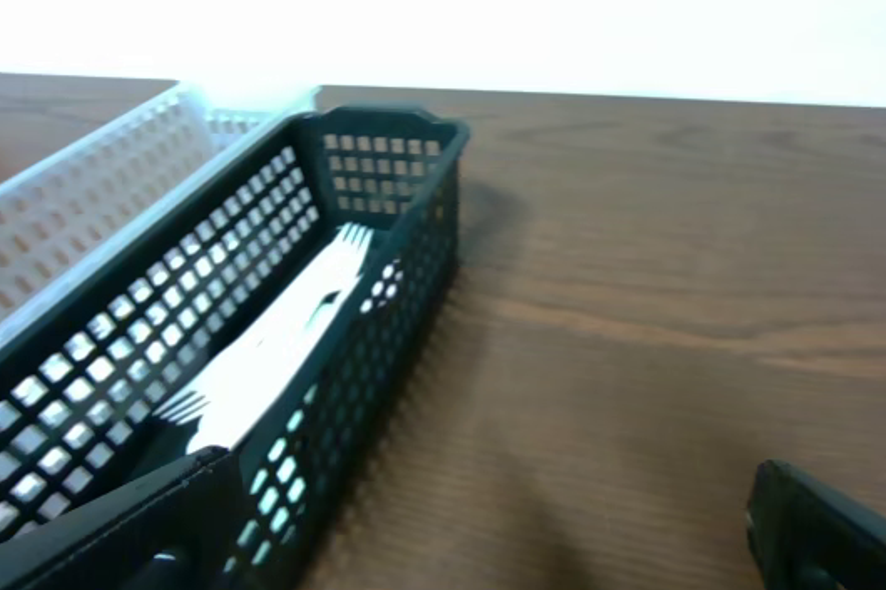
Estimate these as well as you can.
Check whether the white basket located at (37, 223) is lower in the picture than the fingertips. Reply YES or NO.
NO.
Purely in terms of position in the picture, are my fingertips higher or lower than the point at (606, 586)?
In the picture, the fingertips appear higher than the point at (606, 586).
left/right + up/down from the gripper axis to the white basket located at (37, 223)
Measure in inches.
It's 10.7 inches to the left and 0.8 inches down.
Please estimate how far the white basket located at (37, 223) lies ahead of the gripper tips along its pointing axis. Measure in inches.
Around 9.3 inches to go.
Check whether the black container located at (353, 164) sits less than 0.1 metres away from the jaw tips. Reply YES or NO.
NO
